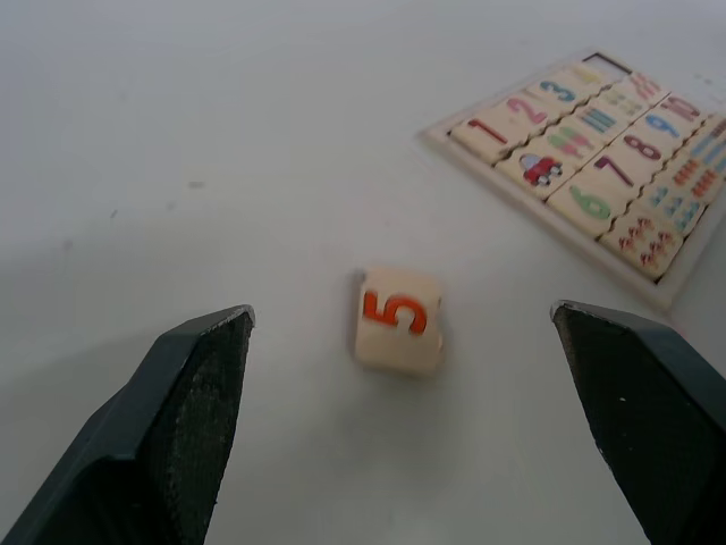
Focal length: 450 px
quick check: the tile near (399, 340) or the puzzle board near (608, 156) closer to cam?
the tile
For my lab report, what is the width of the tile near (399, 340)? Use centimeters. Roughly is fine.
roughly 3 cm
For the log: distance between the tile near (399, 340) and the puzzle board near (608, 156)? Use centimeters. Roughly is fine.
roughly 16 cm
